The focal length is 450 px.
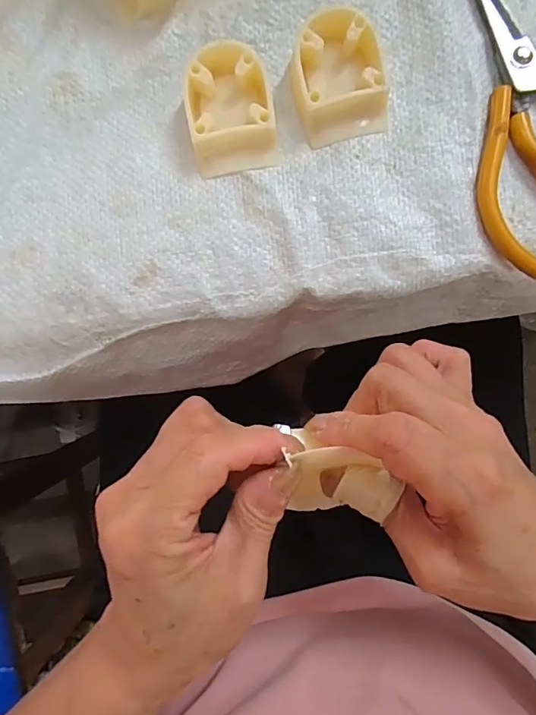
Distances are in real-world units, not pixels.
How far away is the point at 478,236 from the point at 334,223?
76 millimetres

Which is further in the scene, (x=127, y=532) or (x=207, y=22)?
(x=207, y=22)

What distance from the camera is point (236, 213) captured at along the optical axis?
0.249 meters

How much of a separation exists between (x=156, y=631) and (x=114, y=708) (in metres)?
0.048

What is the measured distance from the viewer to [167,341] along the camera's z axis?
0.864ft

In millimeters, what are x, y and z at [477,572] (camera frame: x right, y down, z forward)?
(76, 78, 162)

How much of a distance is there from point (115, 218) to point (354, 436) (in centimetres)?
18.0

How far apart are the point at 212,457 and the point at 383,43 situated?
9.67 inches

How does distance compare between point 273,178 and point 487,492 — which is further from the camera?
point 273,178

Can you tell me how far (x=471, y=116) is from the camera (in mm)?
243

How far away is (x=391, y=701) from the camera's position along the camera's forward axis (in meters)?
0.202

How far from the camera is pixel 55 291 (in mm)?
250

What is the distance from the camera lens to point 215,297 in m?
0.248

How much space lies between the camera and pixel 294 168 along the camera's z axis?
249 mm

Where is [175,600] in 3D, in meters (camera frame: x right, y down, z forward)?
(-0.032, 0.084, 0.155)

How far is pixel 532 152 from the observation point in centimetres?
23.8

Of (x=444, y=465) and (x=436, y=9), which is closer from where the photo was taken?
(x=444, y=465)

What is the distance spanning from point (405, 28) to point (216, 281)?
0.175 m

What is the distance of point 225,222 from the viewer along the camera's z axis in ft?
0.816

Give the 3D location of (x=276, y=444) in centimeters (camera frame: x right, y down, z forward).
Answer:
(0.3, 3.3, 16.9)

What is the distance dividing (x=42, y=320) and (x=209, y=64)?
0.163 m
